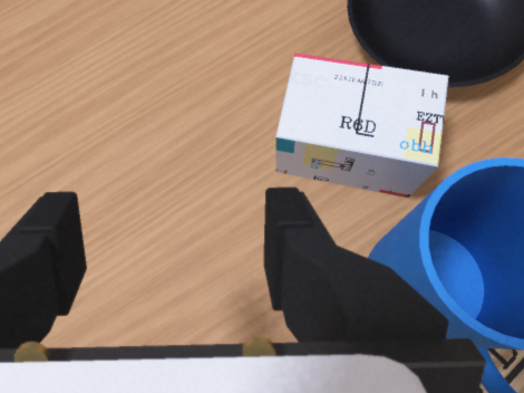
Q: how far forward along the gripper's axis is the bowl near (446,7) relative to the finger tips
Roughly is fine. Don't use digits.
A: Twenty-two centimetres.
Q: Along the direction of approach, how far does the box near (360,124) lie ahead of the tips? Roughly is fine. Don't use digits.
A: Twelve centimetres.
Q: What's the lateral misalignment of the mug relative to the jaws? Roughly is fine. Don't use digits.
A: Right: sixteen centimetres.
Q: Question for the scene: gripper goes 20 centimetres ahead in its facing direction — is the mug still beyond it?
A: No.
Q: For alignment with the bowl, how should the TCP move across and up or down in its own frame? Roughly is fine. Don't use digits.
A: Right: seventeen centimetres, up: five centimetres.
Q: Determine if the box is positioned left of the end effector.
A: No.
